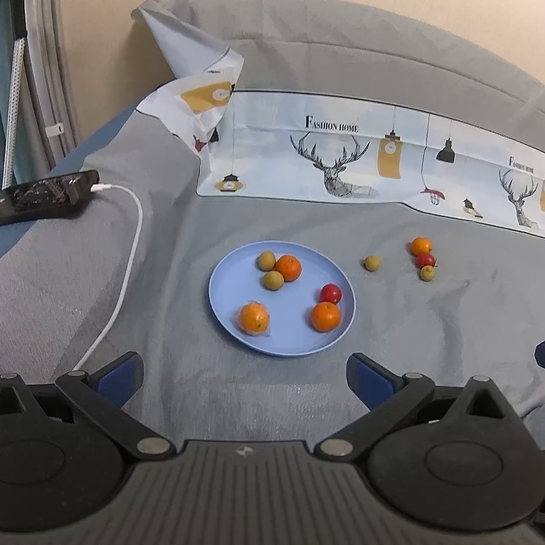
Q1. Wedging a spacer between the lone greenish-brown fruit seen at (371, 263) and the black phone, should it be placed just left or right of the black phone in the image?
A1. right

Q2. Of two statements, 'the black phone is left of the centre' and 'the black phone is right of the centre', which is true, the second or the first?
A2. the first

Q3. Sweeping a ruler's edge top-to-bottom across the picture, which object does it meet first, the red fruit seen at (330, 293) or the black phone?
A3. the black phone

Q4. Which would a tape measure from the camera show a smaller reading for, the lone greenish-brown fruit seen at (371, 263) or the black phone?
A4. the black phone

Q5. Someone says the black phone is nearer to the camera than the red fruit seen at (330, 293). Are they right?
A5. yes

